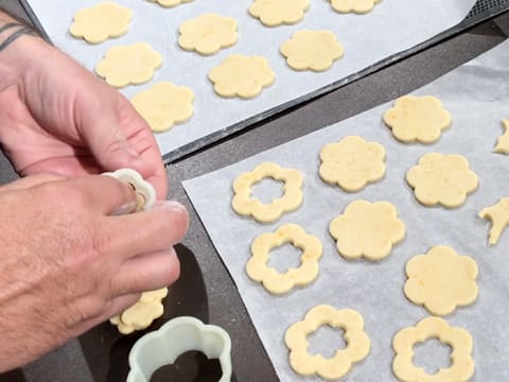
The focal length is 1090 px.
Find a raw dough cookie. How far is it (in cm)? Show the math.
Pixel: (441, 280)
Edges: (406, 280), (476, 282)
Size in the image = √((476 − 406)² + (282 − 280)²) = 70 px
True size ≈ 4.2 cm
Distance from the camera = focal length × true size ÷ size in the image = 1090 × 4.2 ÷ 70 = 65.4 cm
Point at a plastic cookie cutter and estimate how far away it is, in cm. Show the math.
Pixel: (138, 187)
Edges: (119, 170), (153, 205)
Size in the image = √((153 − 119)² + (205 − 170)²) = 49 px
True size ≈ 2.7 cm
Distance from the camera = focal length × true size ÷ size in the image = 1090 × 2.7 ÷ 49 = 60.1 cm
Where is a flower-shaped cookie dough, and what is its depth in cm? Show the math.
Pixel: (292, 274)
Edges: (247, 274), (320, 244)
Size in the image = √((320 − 247)² + (274 − 244)²) = 79 px
True size ≈ 4.9 cm
Distance from the camera = focal length × true size ÷ size in the image = 1090 × 4.9 ÷ 79 = 67.6 cm
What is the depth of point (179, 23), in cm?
85.0
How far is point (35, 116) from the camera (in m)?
0.671
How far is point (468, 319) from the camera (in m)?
0.639
